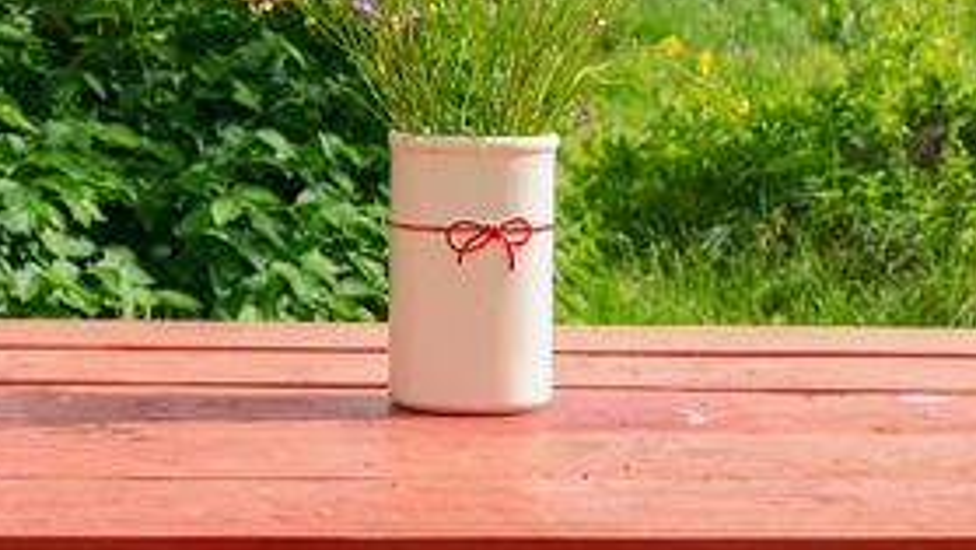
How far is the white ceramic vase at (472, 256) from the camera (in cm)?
244.3
